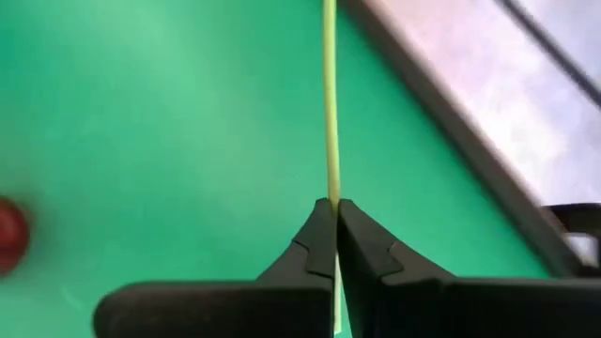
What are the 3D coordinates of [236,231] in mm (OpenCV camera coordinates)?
(-48, 51, 236)

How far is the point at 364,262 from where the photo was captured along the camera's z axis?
67 millimetres

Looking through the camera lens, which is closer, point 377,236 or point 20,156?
point 377,236

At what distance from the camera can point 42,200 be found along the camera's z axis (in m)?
0.229

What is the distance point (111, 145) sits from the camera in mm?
243

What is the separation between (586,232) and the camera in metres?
0.252

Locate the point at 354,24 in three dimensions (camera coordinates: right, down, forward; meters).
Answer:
(0.054, -0.136, 0.289)

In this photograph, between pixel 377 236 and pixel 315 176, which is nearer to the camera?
pixel 377 236

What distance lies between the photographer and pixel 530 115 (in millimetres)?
286

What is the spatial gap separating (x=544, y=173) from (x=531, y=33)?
149 millimetres

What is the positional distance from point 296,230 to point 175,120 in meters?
0.135

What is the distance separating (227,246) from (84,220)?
4.32 inches

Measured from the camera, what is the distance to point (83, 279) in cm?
21.9

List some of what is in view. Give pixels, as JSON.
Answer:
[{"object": "thin yellow-green stem", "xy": [331, 192]}]

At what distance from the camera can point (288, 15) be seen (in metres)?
0.286

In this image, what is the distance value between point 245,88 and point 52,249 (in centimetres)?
19.2

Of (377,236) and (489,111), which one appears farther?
(489,111)

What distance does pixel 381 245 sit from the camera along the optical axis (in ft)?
0.234
